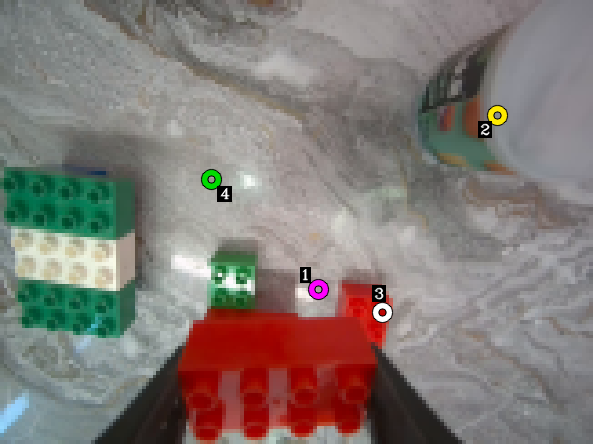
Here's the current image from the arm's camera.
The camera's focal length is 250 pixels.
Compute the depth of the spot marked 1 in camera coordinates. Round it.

~19 centimeters.

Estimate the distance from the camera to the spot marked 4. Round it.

~17 centimeters.

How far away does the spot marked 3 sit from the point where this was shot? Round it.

~18 centimeters.

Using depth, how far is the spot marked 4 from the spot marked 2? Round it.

~15 centimeters.

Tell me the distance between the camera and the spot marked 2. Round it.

~10 centimeters.

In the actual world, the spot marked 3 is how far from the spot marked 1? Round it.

~5 centimeters.

